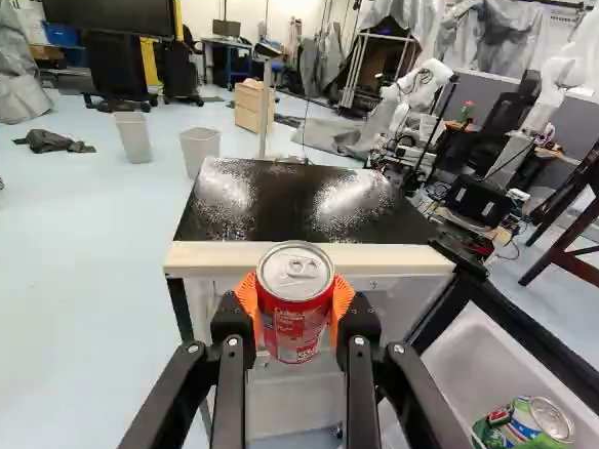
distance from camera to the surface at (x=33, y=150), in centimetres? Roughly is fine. around 219 centimetres
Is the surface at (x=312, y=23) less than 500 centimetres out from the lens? no
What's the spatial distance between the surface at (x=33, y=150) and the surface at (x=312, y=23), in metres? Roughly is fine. around 8.30 metres
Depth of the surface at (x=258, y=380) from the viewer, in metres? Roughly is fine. around 0.73 metres
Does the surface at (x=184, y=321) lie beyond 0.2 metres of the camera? yes
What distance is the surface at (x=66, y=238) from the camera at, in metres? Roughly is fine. around 1.38 metres
